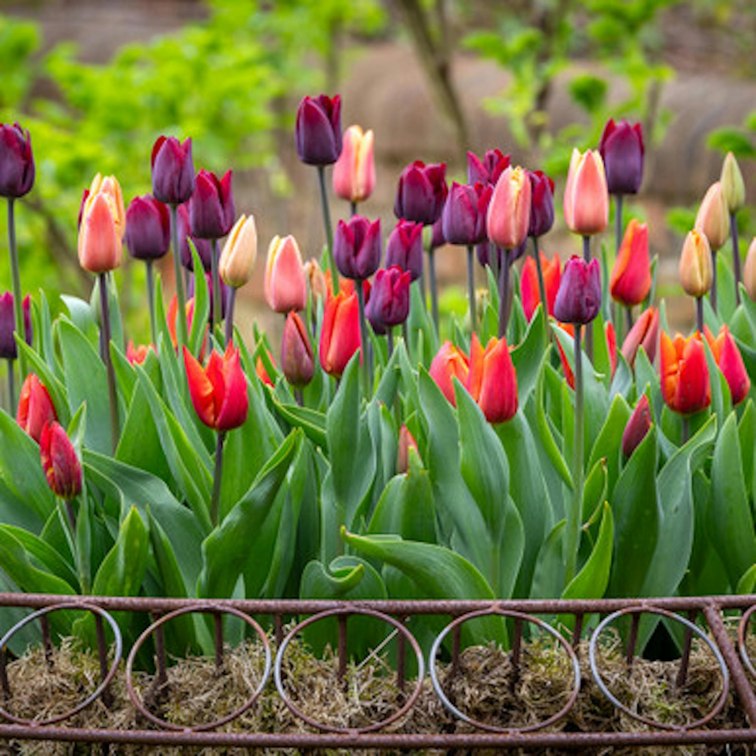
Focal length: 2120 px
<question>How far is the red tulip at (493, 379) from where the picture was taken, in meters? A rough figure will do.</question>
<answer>1.5</answer>
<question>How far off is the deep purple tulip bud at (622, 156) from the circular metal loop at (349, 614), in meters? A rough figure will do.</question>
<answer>0.6</answer>
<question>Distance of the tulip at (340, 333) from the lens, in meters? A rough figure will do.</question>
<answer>1.6</answer>
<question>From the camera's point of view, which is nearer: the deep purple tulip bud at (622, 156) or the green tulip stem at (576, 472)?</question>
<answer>green tulip stem</answer>
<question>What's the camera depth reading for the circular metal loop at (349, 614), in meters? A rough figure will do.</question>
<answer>1.4</answer>
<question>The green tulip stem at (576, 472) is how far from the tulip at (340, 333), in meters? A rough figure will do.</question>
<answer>0.2</answer>
